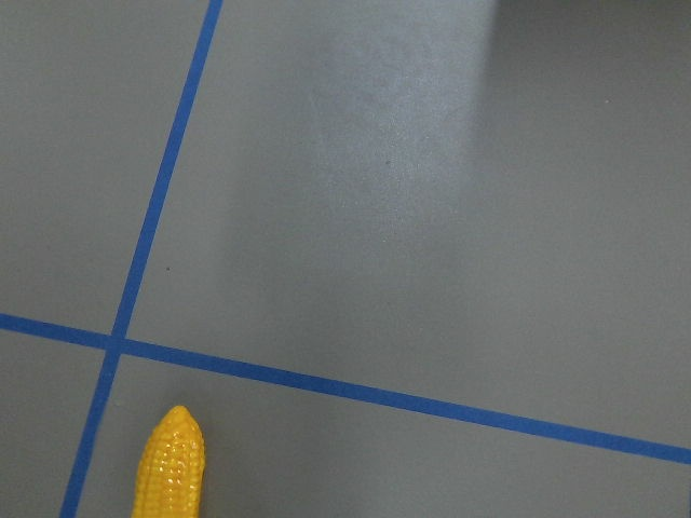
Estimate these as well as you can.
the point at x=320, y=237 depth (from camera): 0.355 m
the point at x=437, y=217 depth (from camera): 0.359 m
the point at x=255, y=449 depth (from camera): 0.327 m
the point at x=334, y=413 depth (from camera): 0.333 m
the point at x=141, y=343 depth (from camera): 0.338 m
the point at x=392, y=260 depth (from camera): 0.353 m
